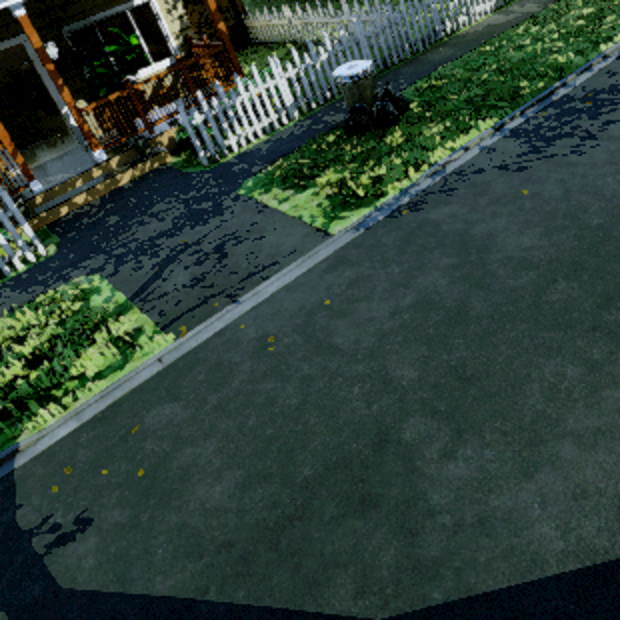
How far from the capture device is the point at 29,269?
400 inches

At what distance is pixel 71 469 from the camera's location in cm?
613

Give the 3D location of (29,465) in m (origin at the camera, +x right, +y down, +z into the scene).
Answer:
(-2.56, 1.41, 6.46)

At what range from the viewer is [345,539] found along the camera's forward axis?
4.43 metres

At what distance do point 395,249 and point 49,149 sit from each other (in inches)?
388

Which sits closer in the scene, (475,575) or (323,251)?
(475,575)

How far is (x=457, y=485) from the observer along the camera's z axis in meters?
4.42

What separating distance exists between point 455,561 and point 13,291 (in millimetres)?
7808

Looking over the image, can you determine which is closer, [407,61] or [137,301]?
[137,301]

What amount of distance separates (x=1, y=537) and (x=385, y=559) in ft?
11.1

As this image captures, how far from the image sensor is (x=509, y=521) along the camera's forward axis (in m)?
4.06

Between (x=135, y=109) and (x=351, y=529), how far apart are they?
1050cm

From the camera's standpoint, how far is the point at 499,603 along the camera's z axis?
370 cm

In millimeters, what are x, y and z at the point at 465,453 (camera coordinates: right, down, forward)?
(1139, 1018, 4599)

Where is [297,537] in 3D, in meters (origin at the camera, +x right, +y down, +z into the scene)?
(-0.06, 1.55, 4.60)

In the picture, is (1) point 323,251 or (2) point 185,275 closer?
(1) point 323,251

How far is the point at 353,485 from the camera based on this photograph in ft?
15.6

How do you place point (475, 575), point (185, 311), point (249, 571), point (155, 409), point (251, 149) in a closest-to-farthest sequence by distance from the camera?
point (475, 575), point (249, 571), point (155, 409), point (185, 311), point (251, 149)

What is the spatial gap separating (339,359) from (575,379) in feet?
7.05

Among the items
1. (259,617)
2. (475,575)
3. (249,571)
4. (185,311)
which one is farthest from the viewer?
(185,311)

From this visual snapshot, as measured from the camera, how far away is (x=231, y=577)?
14.9ft

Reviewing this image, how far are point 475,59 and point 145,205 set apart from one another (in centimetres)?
655

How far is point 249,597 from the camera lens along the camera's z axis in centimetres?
437
